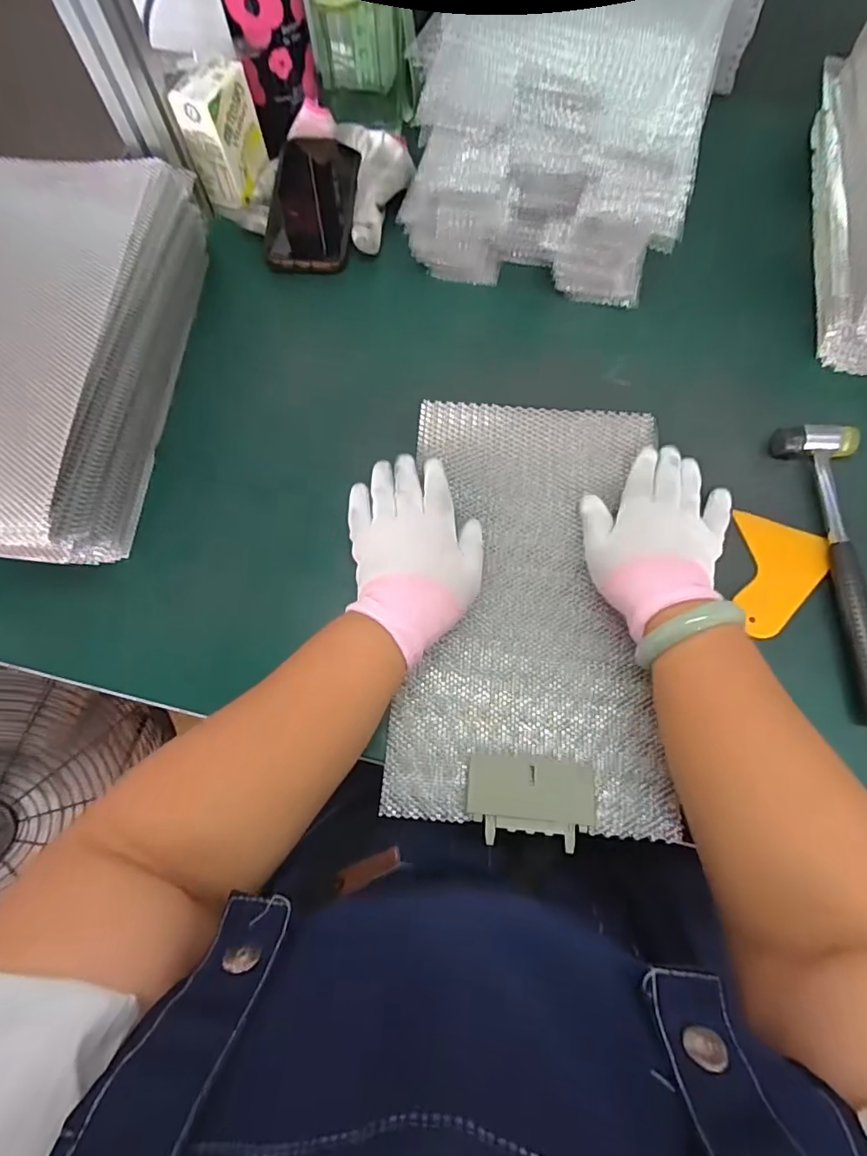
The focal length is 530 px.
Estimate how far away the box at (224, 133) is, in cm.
51.0
